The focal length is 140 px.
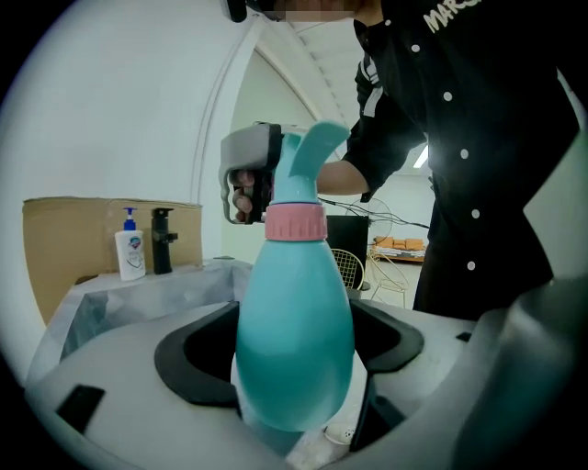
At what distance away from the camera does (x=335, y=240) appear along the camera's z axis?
4.248 feet

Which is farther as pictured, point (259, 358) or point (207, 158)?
point (207, 158)

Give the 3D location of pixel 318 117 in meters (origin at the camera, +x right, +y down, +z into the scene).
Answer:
(0.343, -1.743, 1.742)

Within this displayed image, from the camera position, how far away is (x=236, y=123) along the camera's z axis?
0.70m

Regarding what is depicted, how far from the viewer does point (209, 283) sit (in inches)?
14.45

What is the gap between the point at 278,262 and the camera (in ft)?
0.25

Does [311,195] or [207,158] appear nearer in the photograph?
[311,195]

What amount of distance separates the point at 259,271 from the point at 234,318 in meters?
0.04

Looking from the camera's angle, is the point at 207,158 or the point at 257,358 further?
the point at 207,158

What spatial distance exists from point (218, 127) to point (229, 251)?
66.2 cm

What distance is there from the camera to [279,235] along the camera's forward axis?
0.08 metres

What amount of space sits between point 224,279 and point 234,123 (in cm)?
89.5

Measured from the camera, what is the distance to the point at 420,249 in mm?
2263

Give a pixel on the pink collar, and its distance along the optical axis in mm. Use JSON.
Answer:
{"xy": [296, 223], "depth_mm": 78}

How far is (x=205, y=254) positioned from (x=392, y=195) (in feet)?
13.09

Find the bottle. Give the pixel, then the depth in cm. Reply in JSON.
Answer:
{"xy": [294, 304], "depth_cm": 6.9}

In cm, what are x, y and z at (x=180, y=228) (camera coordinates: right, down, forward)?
(-40.0, -1.5, 40.2)

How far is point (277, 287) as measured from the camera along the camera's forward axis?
0.238ft

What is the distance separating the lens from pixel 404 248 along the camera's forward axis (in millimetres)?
2441
